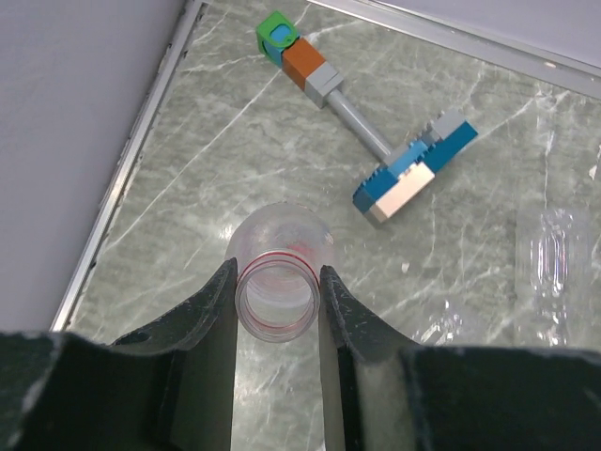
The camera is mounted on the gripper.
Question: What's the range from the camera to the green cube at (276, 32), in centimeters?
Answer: 40.6

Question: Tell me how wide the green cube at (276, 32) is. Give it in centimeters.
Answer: 4.1

